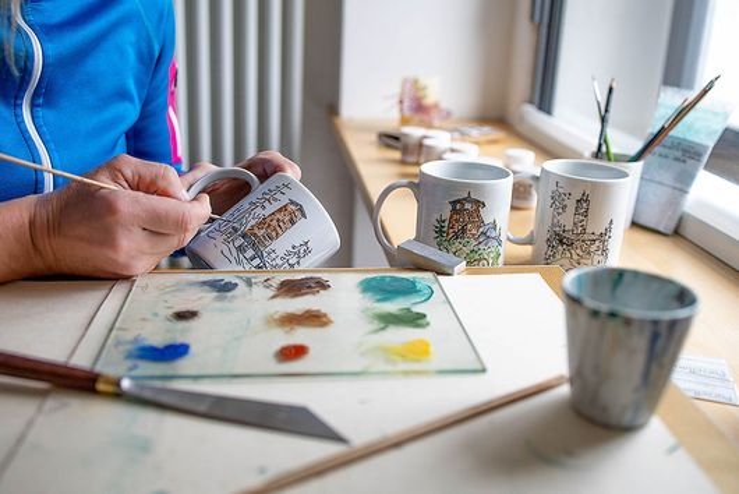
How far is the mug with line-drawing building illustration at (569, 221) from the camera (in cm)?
76.7
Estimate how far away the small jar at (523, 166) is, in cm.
107.0
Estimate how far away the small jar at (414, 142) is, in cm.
133.1
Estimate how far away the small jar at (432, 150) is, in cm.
127.6
